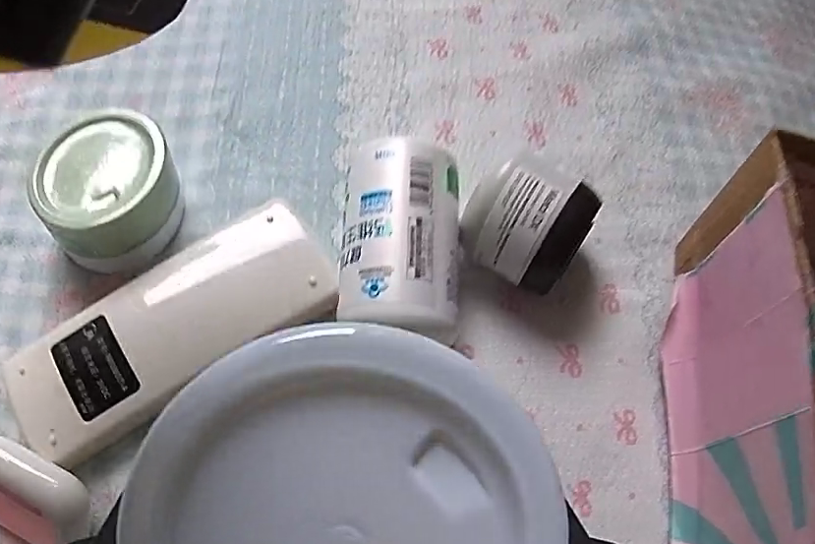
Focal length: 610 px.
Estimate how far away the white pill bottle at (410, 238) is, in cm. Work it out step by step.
Physical size ≈ 4.6 cm
Edges: (343, 235), (457, 241)
Size in the image = √((457 - 343)² + (241 - 235)²) = 114 px
Depth = focal length · physical size / size in the image = 610 · 4.6 / 114 = 24.6 cm
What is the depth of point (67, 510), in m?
0.214
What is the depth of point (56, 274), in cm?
27.7
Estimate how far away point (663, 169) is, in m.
0.286
